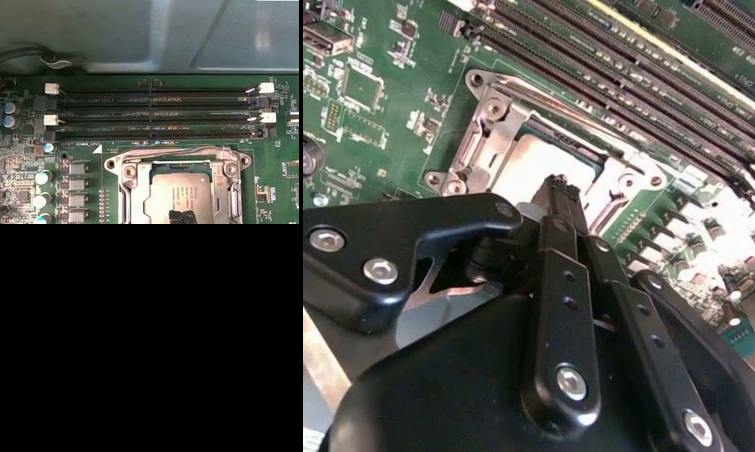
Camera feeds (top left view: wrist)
Question: What's the camera depth reading for the small flat square cpu near x=179, y=191 (centimetres)? Round it.
Answer: 18 centimeters.

Question: What's the camera depth reading for pixel x=77, y=17 (centimetres)? Round it.
Answer: 13 centimeters.

Question: What's the camera depth reading for pixel x=257, y=76 (centimetres)? Round it.
Answer: 20 centimeters.

Question: What's the camera depth reading for the grey metal case wall near x=118, y=9 (centimetres)? Round it.
Answer: 12 centimeters.

